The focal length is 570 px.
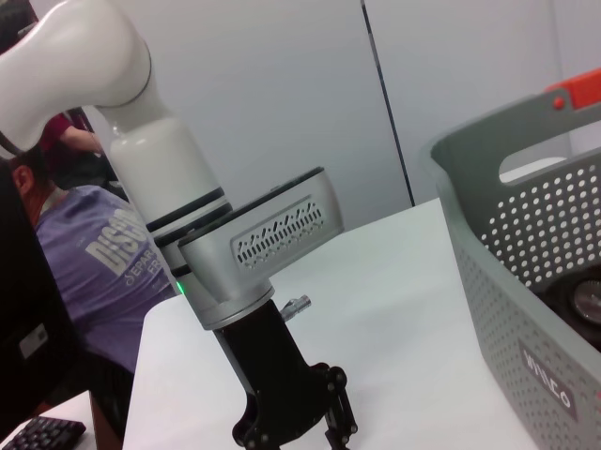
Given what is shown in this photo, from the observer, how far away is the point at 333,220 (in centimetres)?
37.6

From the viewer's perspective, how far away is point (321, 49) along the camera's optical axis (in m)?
0.74

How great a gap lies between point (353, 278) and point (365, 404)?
0.656 ft

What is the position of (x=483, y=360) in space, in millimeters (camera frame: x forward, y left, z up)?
(485, -150, -112)

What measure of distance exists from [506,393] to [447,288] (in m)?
0.17

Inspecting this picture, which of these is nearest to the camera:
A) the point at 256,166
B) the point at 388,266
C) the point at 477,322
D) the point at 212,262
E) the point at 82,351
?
the point at 212,262

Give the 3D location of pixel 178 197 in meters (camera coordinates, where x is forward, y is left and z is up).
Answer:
(0.364, 0.081, 0.020)

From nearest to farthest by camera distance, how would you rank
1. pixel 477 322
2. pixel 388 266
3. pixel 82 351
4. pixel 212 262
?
pixel 212 262, pixel 477 322, pixel 388 266, pixel 82 351

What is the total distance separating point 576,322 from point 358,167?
44.6 centimetres

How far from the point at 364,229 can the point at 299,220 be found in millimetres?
406

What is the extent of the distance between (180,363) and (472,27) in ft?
1.80

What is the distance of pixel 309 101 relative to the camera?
30.28 inches

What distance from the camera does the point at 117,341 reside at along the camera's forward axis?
1217 mm

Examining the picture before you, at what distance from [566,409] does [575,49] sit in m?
0.54

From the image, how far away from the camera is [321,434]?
47.3 cm

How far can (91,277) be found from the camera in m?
1.18

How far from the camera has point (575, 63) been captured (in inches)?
27.87

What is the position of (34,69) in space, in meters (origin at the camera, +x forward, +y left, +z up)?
(0.332, 0.157, 0.092)

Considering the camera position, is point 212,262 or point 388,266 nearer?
point 212,262

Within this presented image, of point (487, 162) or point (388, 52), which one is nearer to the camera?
point (487, 162)

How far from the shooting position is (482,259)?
13.40 inches

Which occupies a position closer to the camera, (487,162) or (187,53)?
(487,162)

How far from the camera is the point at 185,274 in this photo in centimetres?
36.7
